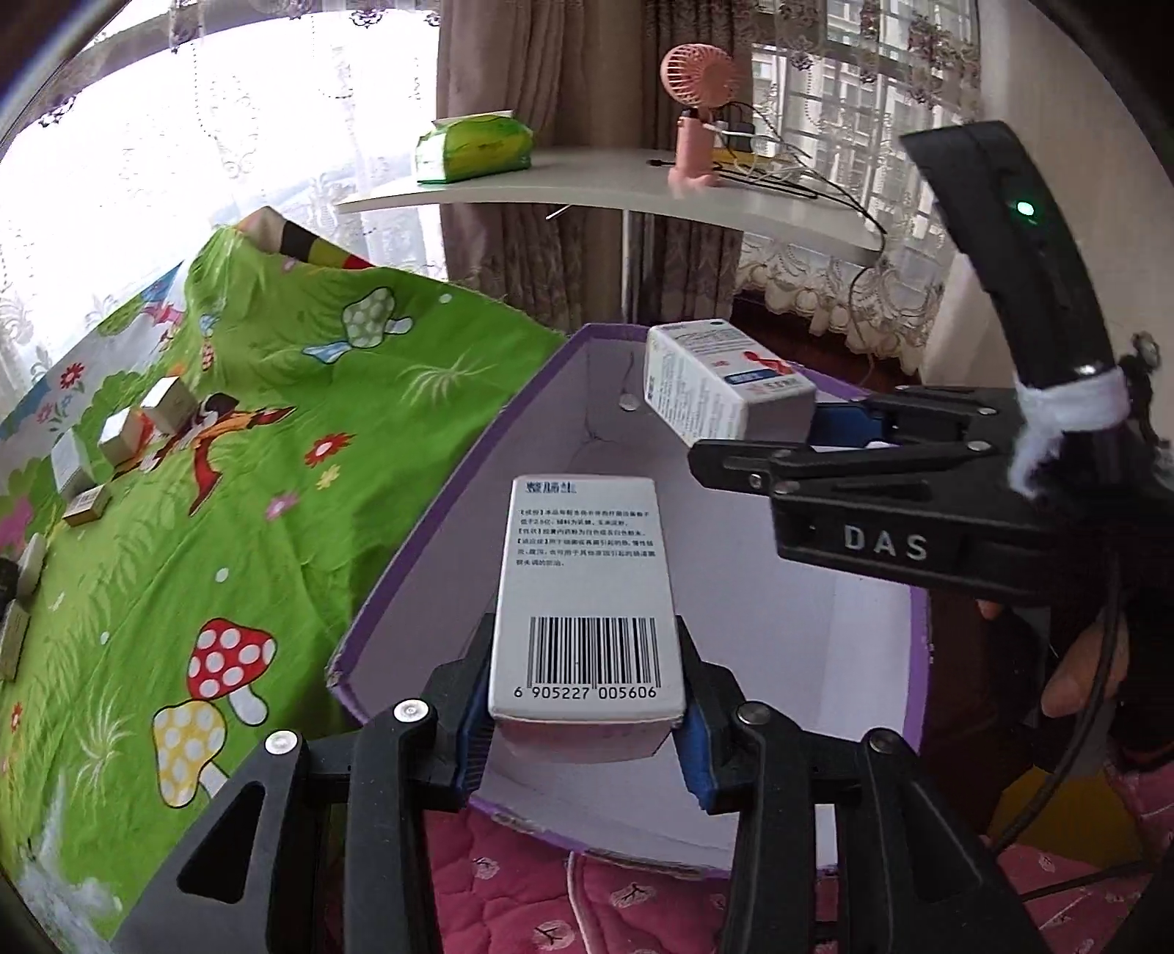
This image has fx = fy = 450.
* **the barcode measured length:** 2.6 cm
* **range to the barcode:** 8.6 cm
